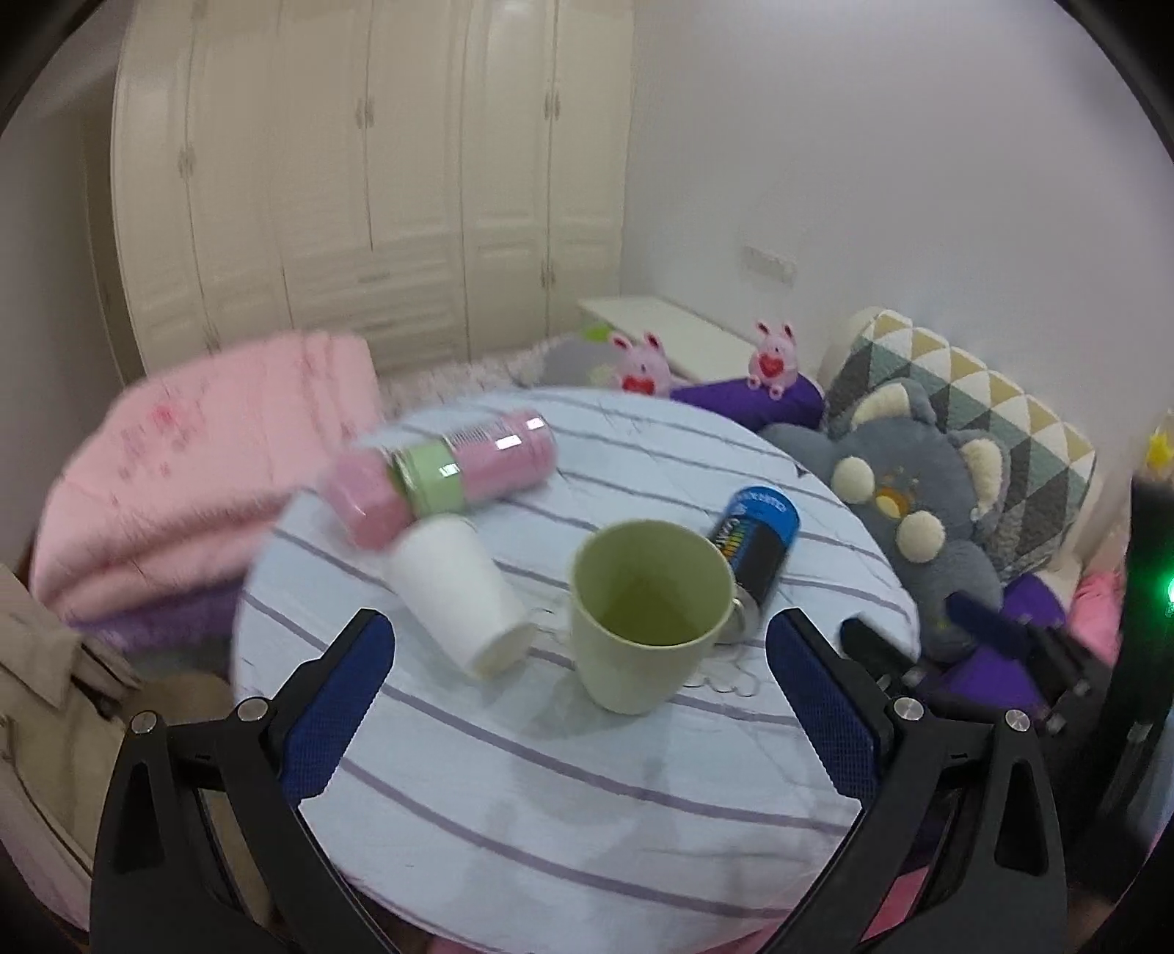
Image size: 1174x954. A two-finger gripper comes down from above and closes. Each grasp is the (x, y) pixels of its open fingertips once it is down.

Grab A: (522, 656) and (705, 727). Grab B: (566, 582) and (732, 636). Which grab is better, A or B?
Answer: B

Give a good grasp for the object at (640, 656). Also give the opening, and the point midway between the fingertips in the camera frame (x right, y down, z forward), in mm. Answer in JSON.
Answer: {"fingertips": [[561, 592], [732, 631]], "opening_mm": 90, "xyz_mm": [35, 65, 219]}

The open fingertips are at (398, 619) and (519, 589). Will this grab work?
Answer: Yes

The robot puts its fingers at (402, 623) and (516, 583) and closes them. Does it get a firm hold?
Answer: Yes

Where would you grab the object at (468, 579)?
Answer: [[407, 633], [515, 575]]

